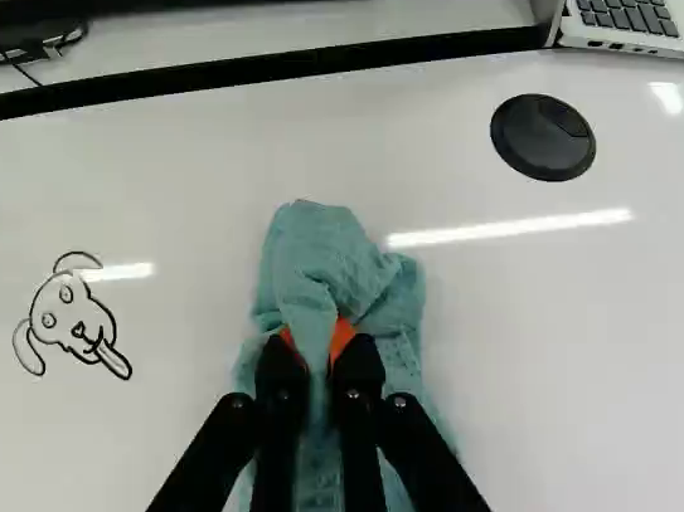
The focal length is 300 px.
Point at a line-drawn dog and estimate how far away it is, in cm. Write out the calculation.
Pixel: (73, 320)
Edges: (12, 341), (111, 312)
Apparent size = √((111 - 12)² + (341 - 312)²) = 103 px
Actual size ≈ 7.6 cm
Distance from the camera = focal length × actual size / apparent size = 300 × 7.6 / 103 = 22.1 cm
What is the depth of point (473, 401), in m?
0.204
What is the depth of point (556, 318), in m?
0.219
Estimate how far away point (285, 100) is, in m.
0.269
